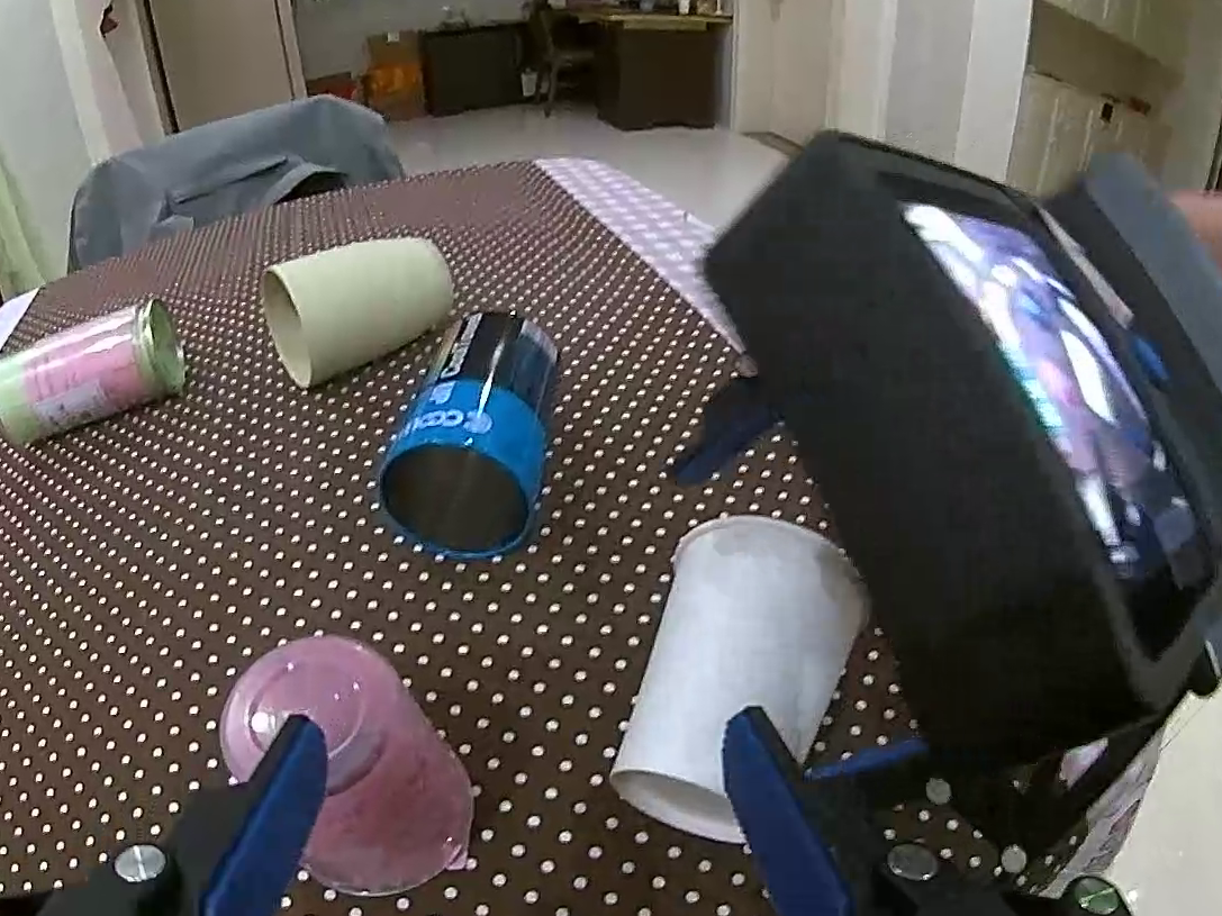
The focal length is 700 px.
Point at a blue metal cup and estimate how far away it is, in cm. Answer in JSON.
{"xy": [471, 458], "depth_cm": 26.1}
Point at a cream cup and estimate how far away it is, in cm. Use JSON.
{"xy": [359, 323], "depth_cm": 37.8}
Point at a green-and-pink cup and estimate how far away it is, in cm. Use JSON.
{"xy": [89, 368], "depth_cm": 36.7}
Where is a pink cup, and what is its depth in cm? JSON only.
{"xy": [359, 783], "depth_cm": 16.6}
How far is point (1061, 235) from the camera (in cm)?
8.1
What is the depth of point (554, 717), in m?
0.246
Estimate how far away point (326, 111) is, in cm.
82.1
